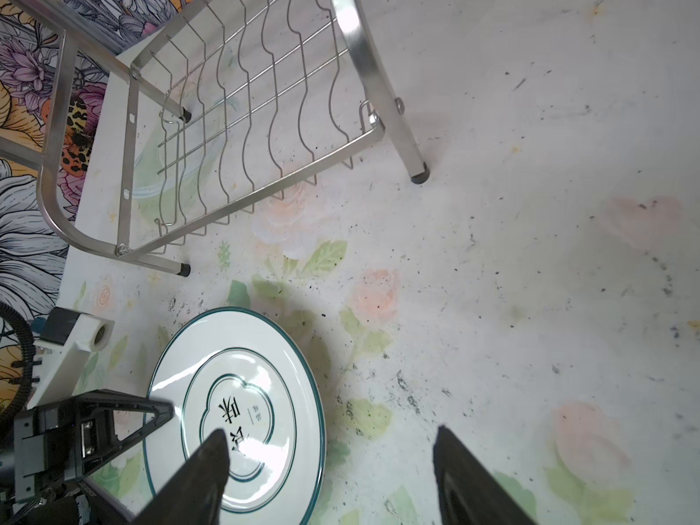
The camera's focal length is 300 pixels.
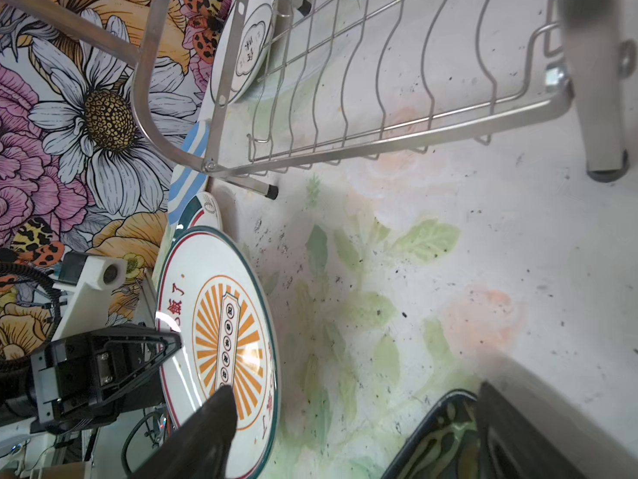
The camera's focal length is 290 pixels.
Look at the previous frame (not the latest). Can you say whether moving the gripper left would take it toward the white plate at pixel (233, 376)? Yes.
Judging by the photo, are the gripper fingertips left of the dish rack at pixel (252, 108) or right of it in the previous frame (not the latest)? right
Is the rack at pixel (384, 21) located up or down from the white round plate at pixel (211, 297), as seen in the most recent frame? up
